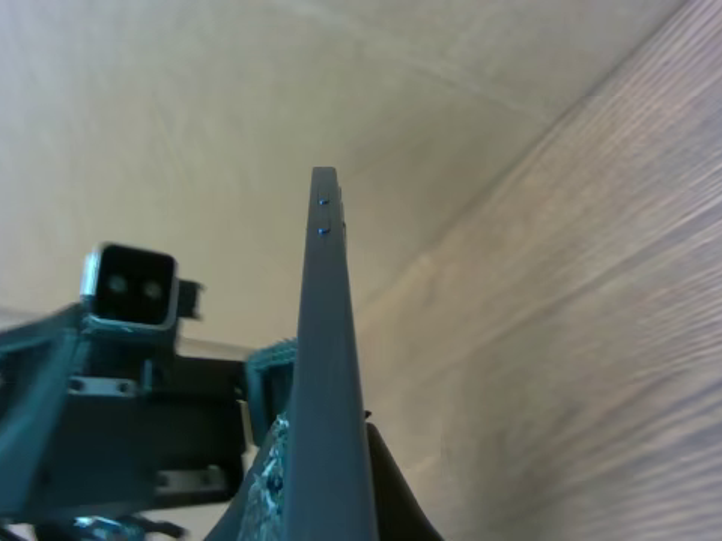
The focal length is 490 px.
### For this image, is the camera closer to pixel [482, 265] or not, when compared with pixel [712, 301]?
No

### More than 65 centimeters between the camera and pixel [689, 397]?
No

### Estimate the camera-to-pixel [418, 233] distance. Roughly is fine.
About 63 centimeters

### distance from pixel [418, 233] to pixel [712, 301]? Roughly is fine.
About 35 centimeters

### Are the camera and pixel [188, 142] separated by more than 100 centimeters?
No

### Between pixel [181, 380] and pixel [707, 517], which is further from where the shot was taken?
Pixel [707, 517]

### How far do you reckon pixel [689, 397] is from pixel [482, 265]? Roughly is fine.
About 25 centimeters

